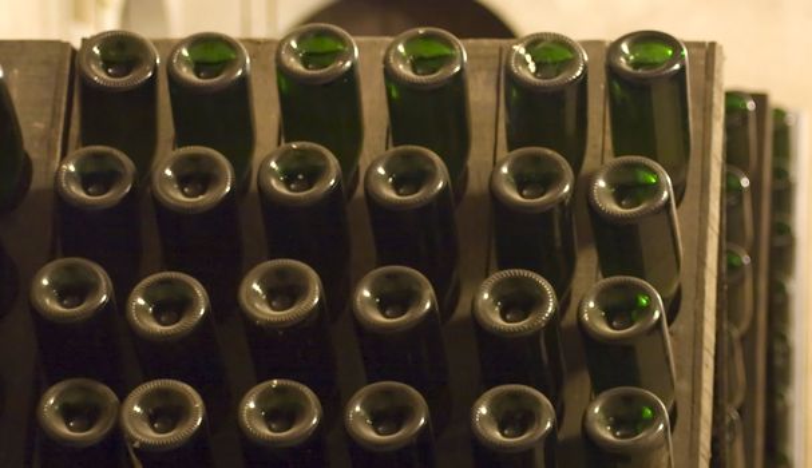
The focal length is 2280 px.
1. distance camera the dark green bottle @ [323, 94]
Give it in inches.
90.9 inches.
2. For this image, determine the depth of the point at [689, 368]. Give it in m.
Around 2.239 meters.
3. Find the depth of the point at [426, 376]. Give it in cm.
Maybe 219.5 centimeters.
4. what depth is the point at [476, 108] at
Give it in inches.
Roughly 94.3 inches.
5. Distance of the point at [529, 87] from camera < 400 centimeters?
Yep.
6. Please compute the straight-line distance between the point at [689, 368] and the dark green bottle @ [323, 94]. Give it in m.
Looks like 0.459 meters.
